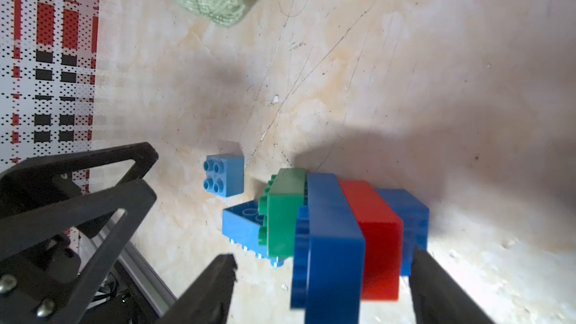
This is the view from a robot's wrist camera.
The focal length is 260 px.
**What would you say the width of the blue square brick near (223, 166) is?**
3.6 centimetres

**How far is the blue square brick near (223, 166) from me, looking through this camera?**
23.2 centimetres

